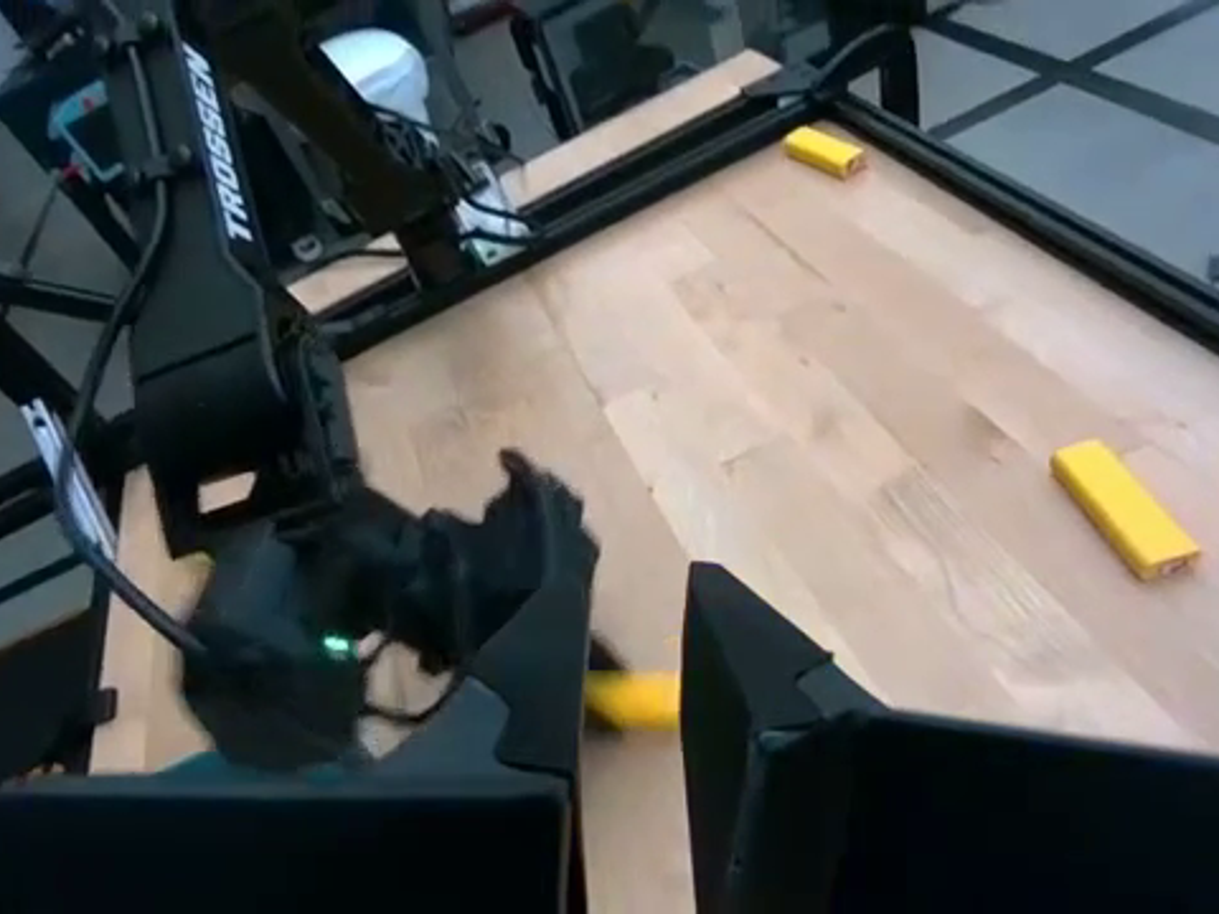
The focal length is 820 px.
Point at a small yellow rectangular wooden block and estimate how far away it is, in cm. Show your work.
Position in the image: (1156, 549)
Edge pixels: (1065, 447), (1175, 570)
Apparent span = √((1175 − 1065)² + (570 − 447)²) = 165 px
Physical span ≈ 7.6 cm
Depth = focal length × physical span / apparent span = 820 × 7.6 / 165 = 37.8 cm
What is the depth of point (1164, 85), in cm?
181.3
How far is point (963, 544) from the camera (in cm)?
42.3
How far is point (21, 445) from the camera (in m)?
2.71
